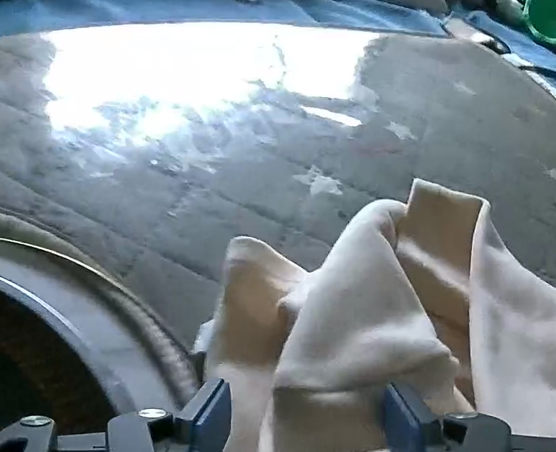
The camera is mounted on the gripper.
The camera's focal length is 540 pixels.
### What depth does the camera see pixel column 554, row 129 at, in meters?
Maybe 0.476 m.

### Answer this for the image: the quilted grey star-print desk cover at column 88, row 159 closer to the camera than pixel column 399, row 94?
yes

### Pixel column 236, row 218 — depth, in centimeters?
Close to 28.4 cm.

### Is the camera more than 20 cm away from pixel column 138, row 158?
yes

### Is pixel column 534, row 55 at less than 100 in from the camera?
yes

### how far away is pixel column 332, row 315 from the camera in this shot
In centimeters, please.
About 18.0 cm.

